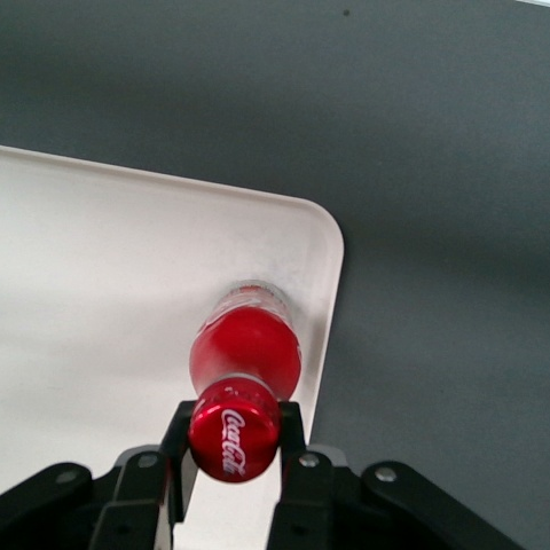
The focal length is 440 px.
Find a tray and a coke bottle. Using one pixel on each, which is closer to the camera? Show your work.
Tray: at (55, 283), depth ~ 31.3 cm
Coke bottle: at (246, 355), depth ~ 16.4 cm
Comparison: 16.4 < 31.3
Closer: coke bottle
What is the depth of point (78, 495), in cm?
10.2
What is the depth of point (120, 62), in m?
0.313
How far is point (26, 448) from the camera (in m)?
0.314
